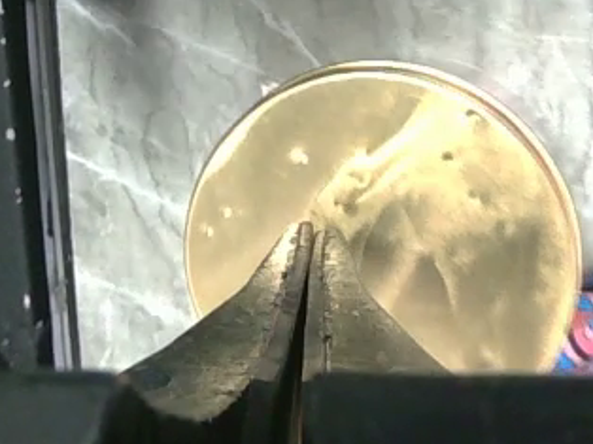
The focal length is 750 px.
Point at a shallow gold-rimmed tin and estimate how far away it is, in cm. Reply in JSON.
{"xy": [397, 155], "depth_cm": 15.1}
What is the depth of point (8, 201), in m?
0.25
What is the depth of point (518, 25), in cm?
20.2
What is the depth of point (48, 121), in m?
0.24
